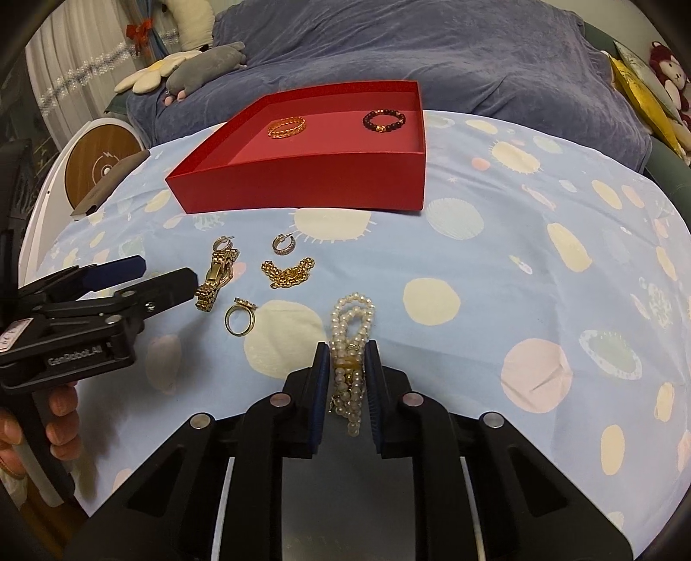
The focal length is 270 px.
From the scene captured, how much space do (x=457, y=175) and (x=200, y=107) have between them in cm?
104.4

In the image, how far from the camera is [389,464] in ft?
0.334

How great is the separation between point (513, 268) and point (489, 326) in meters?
0.051

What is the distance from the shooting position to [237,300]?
165mm

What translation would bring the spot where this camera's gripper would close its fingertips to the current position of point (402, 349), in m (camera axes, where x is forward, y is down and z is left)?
(0.007, 0.001, -0.029)

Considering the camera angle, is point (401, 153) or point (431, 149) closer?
point (401, 153)

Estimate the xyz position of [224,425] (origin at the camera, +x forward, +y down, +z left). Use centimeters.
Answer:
(6.7, 4.4, 3.7)

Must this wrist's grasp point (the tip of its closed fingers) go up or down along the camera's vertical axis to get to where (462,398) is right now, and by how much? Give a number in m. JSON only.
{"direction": "down", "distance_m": 0.023}

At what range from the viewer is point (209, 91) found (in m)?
0.760

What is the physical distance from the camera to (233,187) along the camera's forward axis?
20.3 centimetres

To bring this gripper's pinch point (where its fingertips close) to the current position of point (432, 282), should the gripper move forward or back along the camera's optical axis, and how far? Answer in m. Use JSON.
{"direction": "forward", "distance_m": 0.030}

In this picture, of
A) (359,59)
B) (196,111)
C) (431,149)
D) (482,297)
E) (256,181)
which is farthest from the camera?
(196,111)

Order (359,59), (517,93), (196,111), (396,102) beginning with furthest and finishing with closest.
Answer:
(196,111) → (359,59) → (517,93) → (396,102)

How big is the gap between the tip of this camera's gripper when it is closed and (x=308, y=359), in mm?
24

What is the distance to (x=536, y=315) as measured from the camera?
133 mm

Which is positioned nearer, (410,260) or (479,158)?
(410,260)

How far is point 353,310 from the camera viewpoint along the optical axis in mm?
149

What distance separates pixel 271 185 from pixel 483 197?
17.7 centimetres

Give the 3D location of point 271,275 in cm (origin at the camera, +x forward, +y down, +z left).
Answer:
(17.6, -0.3, 5.1)

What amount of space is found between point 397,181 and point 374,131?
0.519ft

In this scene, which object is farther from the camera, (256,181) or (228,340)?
(256,181)

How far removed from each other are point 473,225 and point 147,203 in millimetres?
390

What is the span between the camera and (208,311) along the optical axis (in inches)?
6.52

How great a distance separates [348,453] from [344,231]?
0.145 m

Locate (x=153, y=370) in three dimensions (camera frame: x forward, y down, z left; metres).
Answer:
(0.142, 0.064, 0.135)

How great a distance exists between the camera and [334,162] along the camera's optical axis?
0.169 meters

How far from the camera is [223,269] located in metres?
0.184
